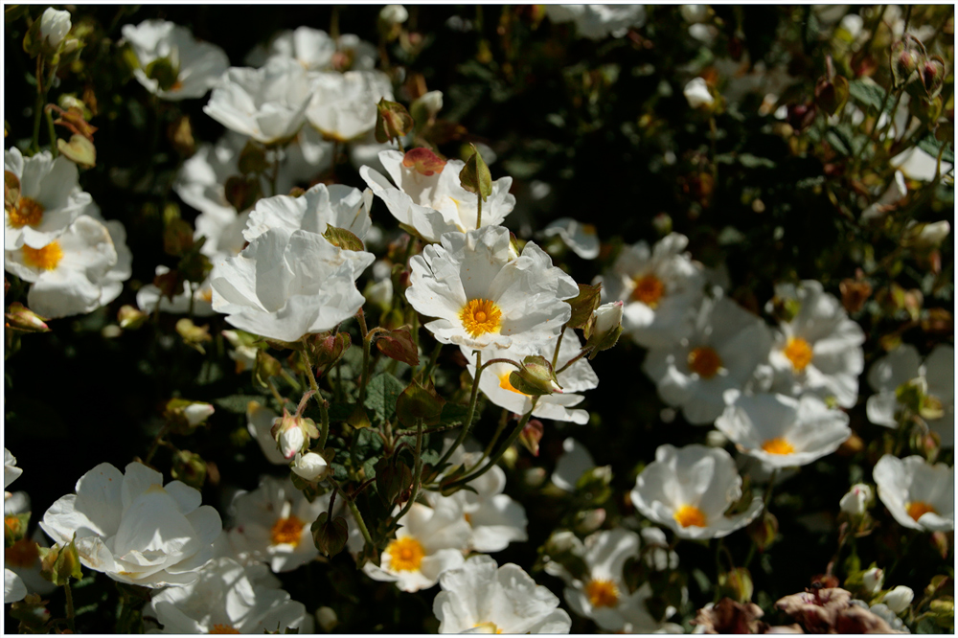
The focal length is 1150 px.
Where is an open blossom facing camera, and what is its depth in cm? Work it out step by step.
Pixel: (136, 526)
Opposite edges: (50, 507), (211, 545)
Apparent size = sqrt((211 - 50)^2 + (545 - 507)^2) = 165 px
Physical size ≈ 4.8 cm
Distance from the camera = focal length * physical size / apparent size = 1150 * 4.8 / 165 = 33.5 cm
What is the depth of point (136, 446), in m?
0.410
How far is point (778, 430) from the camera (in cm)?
43.8
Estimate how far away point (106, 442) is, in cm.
40.6
